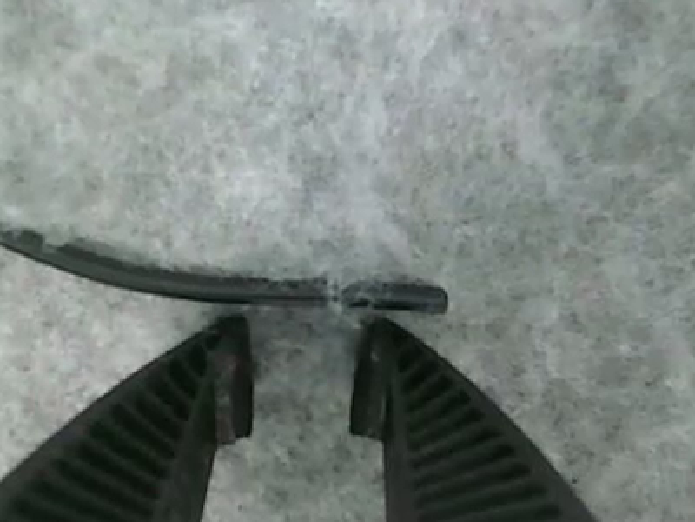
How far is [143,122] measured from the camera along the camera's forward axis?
116 millimetres

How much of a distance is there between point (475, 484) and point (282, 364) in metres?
0.045

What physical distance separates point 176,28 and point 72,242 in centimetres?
3.6

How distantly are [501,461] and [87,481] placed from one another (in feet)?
0.159

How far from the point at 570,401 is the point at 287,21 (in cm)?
8.0

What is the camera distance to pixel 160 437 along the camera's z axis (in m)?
0.099

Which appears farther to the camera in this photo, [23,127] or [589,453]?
[589,453]

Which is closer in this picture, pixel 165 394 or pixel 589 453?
pixel 165 394

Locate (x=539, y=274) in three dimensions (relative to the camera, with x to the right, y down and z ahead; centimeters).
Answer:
(3.1, 0.2, 13.2)

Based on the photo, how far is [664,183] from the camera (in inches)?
5.09

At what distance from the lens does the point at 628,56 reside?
0.122 meters

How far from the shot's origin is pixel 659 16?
121 mm

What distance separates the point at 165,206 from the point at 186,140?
0.011 m

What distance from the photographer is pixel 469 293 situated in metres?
0.132

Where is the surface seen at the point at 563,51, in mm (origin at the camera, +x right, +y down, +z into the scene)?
(33, -32, 121)

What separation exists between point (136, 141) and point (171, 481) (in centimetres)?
5.1

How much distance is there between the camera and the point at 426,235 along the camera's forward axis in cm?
12.8

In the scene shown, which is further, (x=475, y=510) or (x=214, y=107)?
(x=214, y=107)

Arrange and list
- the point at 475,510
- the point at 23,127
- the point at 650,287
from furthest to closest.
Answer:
the point at 650,287 → the point at 23,127 → the point at 475,510

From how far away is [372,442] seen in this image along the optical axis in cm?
13.7

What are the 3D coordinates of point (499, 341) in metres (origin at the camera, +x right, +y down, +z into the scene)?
(0.025, 0.013, 0.136)

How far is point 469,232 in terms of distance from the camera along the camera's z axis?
128 mm

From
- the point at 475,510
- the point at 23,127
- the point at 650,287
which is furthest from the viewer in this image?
the point at 650,287
